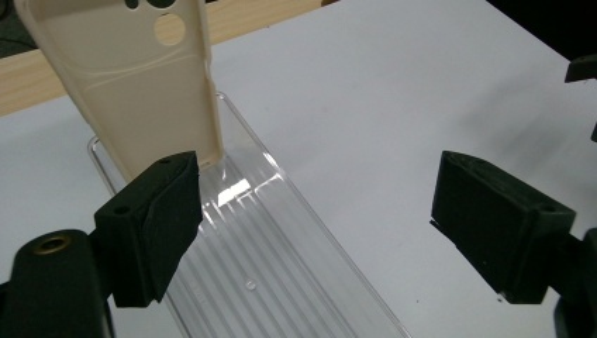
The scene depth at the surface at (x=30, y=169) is 251 millimetres.
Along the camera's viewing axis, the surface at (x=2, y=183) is 241 millimetres out.
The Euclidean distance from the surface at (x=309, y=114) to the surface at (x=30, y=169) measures 255 millimetres.
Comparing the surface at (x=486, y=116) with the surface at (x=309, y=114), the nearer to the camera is the surface at (x=309, y=114).
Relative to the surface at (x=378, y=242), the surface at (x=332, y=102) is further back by 72 millimetres.
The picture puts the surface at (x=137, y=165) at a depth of 228 millimetres.
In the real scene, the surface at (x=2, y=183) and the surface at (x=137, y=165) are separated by 116 millimetres, point to point.
